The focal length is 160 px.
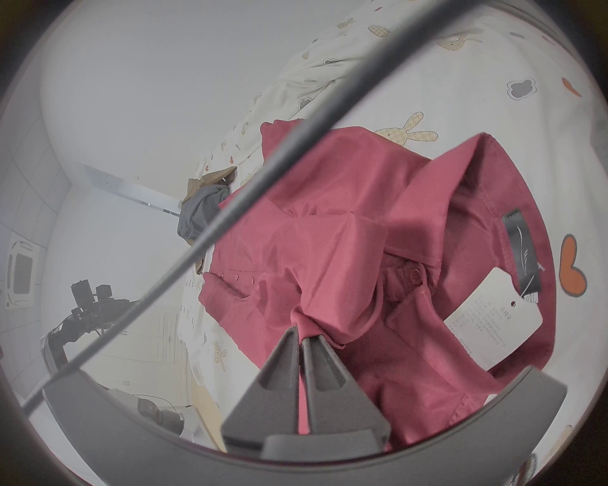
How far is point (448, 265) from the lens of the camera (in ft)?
0.292

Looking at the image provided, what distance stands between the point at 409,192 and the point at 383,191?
2.2cm

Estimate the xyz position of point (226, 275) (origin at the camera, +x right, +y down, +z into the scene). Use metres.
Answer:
(-0.196, 0.081, 0.391)

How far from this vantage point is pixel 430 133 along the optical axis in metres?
0.124

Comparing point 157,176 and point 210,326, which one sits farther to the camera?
point 157,176

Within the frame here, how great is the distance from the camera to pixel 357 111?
0.212m

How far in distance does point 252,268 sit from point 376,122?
29.7 cm

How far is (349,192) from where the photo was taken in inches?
5.87

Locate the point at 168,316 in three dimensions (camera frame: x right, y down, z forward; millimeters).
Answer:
(-1876, 1014, 1774)

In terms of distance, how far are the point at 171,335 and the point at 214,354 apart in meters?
2.250

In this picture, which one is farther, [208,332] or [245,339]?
[208,332]

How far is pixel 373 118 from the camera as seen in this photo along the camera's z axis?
187 millimetres

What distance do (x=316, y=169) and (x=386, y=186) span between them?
0.083 m

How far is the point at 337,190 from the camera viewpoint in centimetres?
16.3

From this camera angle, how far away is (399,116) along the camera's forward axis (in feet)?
0.510

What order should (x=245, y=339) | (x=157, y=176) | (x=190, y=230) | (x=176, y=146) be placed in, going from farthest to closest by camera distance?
(x=157, y=176) > (x=176, y=146) > (x=190, y=230) > (x=245, y=339)

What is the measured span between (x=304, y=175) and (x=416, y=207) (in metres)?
0.130

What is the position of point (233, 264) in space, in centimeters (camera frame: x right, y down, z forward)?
(-16.6, 5.0, 37.1)

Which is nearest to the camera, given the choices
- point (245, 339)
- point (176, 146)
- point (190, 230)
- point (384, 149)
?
point (384, 149)

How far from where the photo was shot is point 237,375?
0.843 ft

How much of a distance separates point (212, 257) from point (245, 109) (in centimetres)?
92.1

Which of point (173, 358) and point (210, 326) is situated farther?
point (173, 358)

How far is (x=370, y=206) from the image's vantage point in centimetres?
13.4
